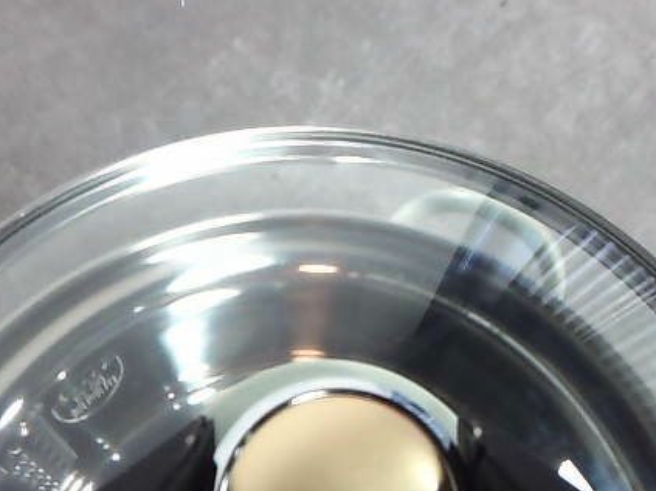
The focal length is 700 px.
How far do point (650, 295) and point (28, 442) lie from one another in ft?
0.59

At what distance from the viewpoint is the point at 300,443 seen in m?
0.11

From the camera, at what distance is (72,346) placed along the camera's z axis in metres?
0.20

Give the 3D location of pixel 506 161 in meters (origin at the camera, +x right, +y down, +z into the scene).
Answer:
(0.111, -0.052, 0.441)

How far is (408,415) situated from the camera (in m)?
0.11

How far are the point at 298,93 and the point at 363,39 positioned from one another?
0.07m

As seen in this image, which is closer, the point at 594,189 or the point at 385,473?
the point at 385,473

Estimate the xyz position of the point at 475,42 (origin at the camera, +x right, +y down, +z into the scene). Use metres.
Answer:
(0.101, -0.139, 0.495)

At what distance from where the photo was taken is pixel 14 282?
19.2cm

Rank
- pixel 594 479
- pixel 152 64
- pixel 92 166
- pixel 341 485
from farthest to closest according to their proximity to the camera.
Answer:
pixel 152 64
pixel 92 166
pixel 594 479
pixel 341 485

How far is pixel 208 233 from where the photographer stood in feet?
0.68

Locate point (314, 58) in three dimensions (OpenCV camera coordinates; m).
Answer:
(-0.009, -0.124, 0.478)

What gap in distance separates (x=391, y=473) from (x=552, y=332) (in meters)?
0.11

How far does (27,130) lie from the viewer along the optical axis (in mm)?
431

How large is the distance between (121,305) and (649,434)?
15.2 cm

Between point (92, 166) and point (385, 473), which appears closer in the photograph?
point (385, 473)

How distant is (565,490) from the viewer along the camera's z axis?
96 mm

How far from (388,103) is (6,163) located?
23.4 cm

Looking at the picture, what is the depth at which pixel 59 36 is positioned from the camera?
1.562ft

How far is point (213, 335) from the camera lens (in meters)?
0.21

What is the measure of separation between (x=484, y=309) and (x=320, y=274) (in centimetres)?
5.0

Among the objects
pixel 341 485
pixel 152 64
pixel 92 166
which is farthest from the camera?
pixel 152 64

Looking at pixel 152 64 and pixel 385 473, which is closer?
pixel 385 473
